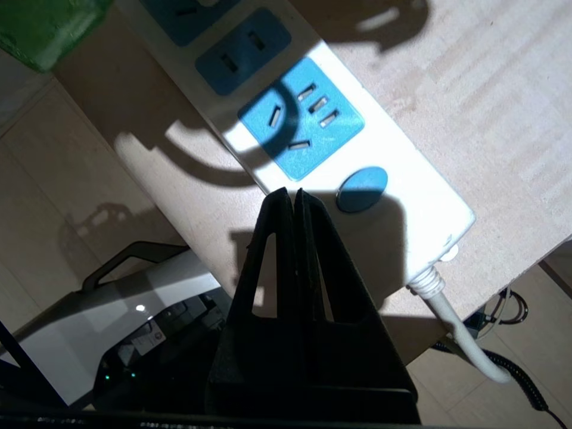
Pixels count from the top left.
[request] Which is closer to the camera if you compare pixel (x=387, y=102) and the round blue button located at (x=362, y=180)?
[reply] the round blue button located at (x=362, y=180)
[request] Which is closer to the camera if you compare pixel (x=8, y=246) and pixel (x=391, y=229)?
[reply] pixel (x=391, y=229)
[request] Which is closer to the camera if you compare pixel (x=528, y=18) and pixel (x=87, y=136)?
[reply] pixel (x=528, y=18)
